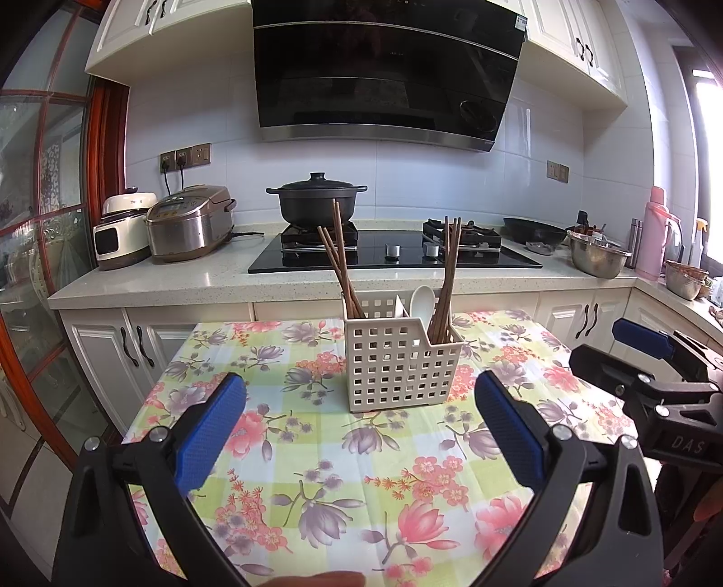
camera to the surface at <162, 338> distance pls Around 58.9 cm.
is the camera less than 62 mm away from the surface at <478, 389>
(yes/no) No.
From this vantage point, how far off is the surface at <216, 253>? Around 78.3 cm.
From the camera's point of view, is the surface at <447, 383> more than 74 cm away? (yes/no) No.
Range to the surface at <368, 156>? Around 100.5 cm.
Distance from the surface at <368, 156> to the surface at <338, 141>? Around 13.3 cm.
